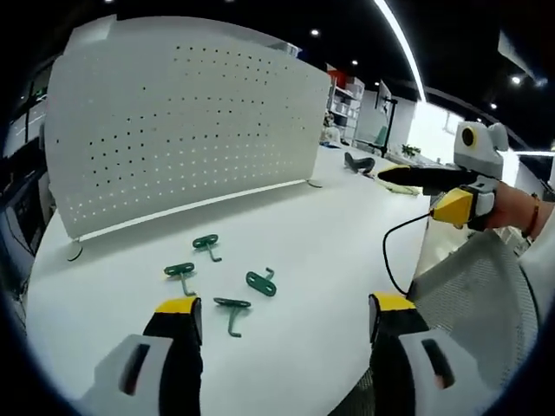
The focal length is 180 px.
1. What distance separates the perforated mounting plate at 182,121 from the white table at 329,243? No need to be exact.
360mm
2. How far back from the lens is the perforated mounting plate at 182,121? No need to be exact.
270mm
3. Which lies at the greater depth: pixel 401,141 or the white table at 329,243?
pixel 401,141
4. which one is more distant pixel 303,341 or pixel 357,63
pixel 357,63
